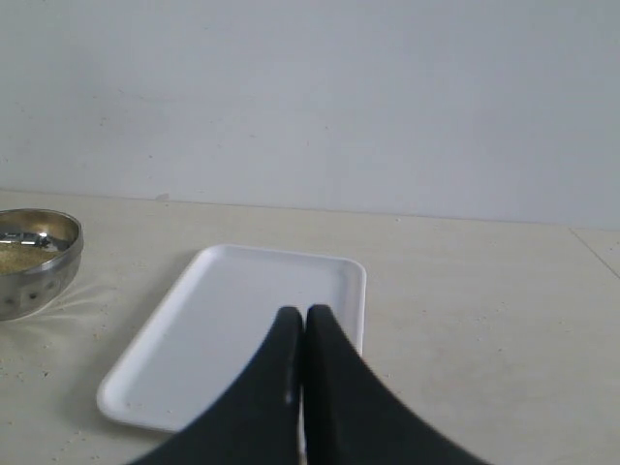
Estimate the real-world distance between the spot at [506, 325] and the spot at [352, 259]. Roughly is fine. 19 centimetres or so.
Estimate the real-world distance between the spot at [560, 369] and the spot at [28, 256]. Roughly is fine. 51 centimetres or so.
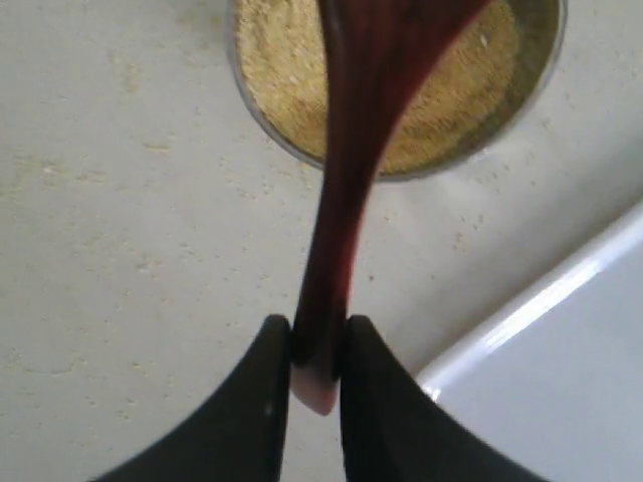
Estimate the real-world distance between the spot at [62, 370] and the spot at [41, 430]. Roughly is fine. 4 centimetres or so.
Estimate the real-world distance between the spot at [55, 330] and the spot at [616, 53]. Roughly is fine. 35 centimetres or so.
